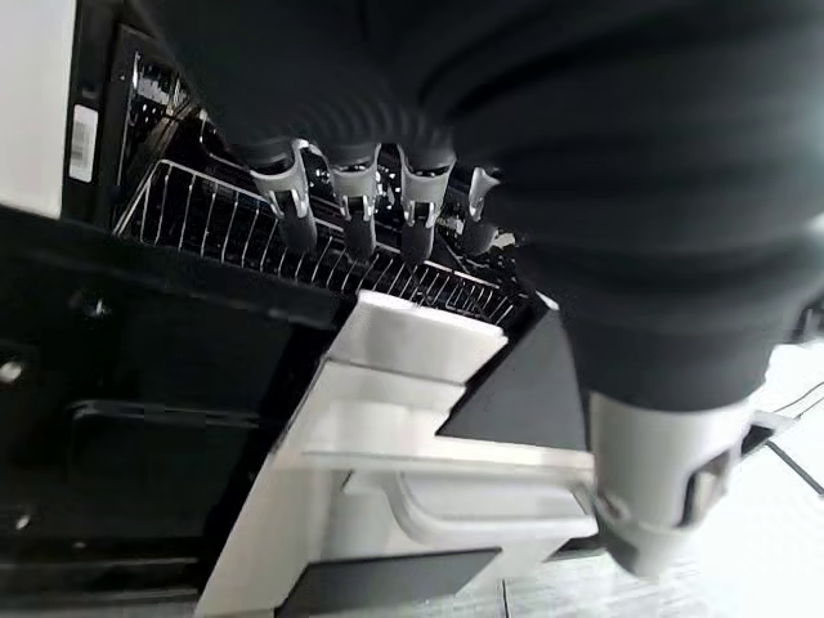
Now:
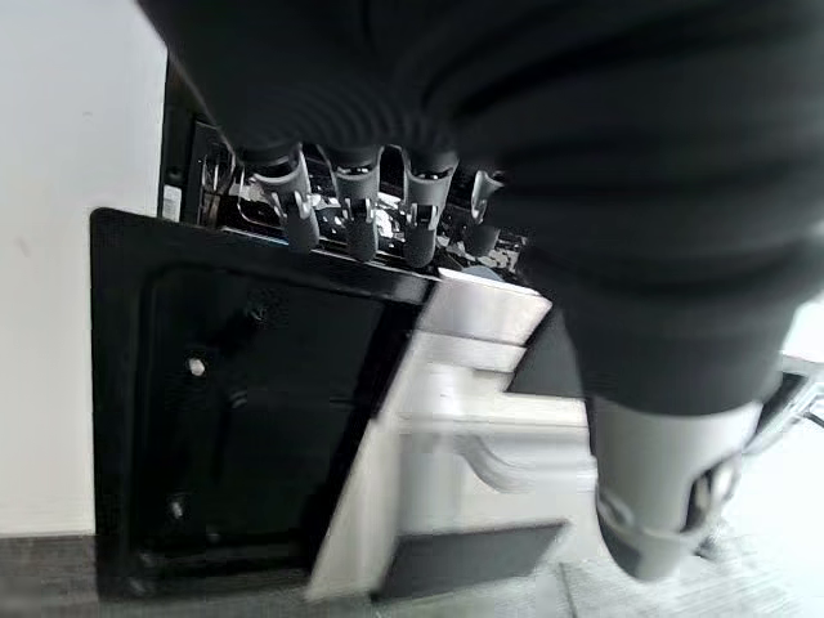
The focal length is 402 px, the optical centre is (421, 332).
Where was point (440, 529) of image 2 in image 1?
[358, 554]
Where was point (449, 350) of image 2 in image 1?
[368, 385]
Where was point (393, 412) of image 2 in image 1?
[293, 447]
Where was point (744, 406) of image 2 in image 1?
on the gripper
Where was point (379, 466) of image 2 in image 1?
[279, 498]
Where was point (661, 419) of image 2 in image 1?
on the gripper
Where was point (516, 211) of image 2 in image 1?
on the gripper
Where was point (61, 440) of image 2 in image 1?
out of view
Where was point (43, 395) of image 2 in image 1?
out of view
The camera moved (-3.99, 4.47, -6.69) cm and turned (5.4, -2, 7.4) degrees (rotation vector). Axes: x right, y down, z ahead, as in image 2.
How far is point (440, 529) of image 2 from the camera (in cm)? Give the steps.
Same point in image 1: (358, 554)
Lens distortion: small
Corrected for the turn = (358, 554) rotated by (-5.4, 2, -7.4) degrees = (402, 611)
Parallax in y = 611 − 529 = 82 px
Pixels from centre = 611 − 332 = 279 px
Depth = (focal length × move down − pixels from centre × move ahead) / parallax = (402 × 4.47 − 279 × (-6.69)) / 82 = (1796.94 − (-1866.51)) / 82 = 3663.45 / 82 = 44.7 cm
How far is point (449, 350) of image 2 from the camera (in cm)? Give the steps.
Same point in image 1: (368, 385)
Lens distortion: small
Corrected for the turn = (368, 385) rotated by (-5.4, 2, -7.4) degrees = (391, 429)
Parallax in y = 429 − 350 = 79 px
Pixels from centre = 429 − 332 = 97 px
Depth = (focal length × move down − pixels from centre × move ahead) / parallax = (402 × 4.47 − 97 × (-6.69)) / 79 = (1796.94 − (-648.93)) / 79 = 2445.87 / 79 = 31.0 cm
